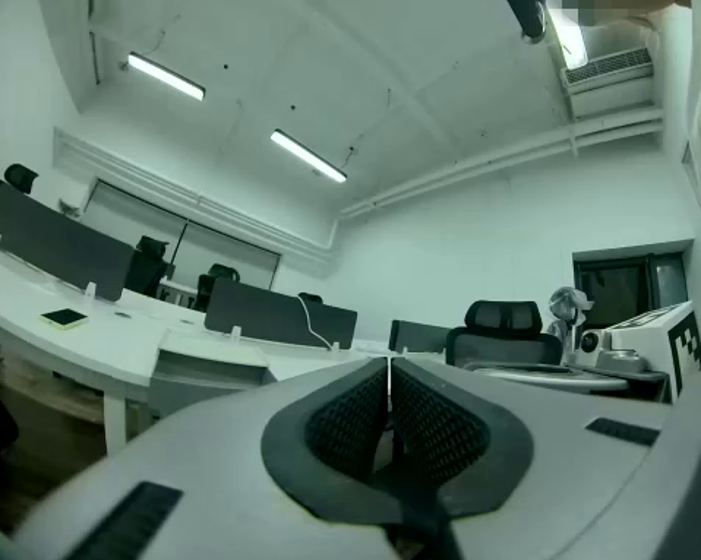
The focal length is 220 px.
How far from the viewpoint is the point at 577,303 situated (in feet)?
2.497

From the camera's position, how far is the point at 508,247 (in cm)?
191.7

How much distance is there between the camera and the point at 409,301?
110.41 inches

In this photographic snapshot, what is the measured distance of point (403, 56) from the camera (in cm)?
153.6

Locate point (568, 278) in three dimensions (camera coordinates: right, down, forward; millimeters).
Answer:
(1898, 47, 1390)

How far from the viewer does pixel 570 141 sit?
4.060 ft

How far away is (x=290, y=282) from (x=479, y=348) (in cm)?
376.9

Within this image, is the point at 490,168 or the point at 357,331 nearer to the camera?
the point at 490,168

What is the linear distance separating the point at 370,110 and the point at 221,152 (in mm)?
2560

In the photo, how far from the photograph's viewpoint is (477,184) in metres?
2.357

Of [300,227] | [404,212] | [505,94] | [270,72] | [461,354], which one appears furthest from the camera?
[300,227]

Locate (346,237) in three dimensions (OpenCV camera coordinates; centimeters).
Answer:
(-10.0, -86.0, 444.8)

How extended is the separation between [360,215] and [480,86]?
3032 millimetres

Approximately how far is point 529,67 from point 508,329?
8.349 ft

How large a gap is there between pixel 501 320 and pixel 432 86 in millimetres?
2496

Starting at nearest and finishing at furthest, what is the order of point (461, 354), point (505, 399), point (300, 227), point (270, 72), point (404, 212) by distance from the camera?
point (505, 399) → point (461, 354) → point (270, 72) → point (404, 212) → point (300, 227)

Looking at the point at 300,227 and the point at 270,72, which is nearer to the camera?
the point at 270,72

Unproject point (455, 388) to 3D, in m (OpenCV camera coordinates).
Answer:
(0.039, 0.043, 0.076)

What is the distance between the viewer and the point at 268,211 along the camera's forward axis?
373.0cm

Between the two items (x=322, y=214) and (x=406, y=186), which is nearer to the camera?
(x=406, y=186)

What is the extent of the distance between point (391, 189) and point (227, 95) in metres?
2.839

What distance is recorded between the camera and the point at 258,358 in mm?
529

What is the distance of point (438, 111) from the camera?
2036 mm
